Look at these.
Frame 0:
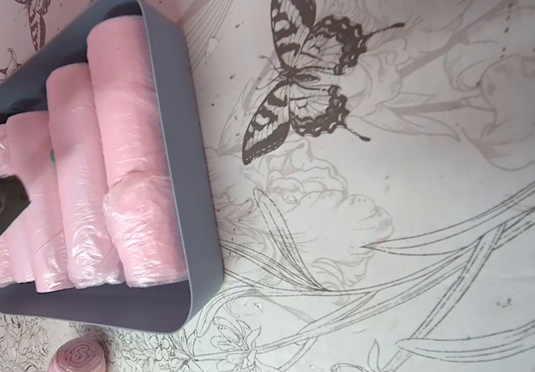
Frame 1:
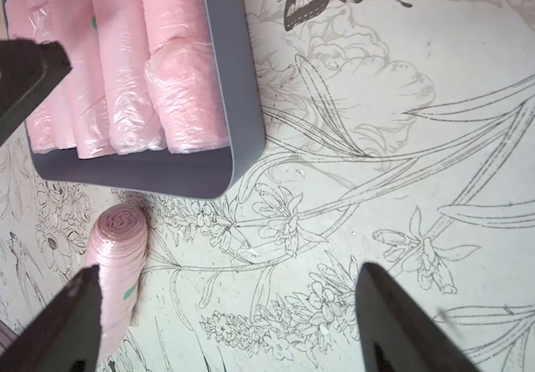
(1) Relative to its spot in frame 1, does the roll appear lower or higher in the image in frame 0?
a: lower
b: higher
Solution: a
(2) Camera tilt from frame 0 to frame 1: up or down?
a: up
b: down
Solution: b
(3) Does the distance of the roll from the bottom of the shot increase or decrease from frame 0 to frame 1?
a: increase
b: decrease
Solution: a
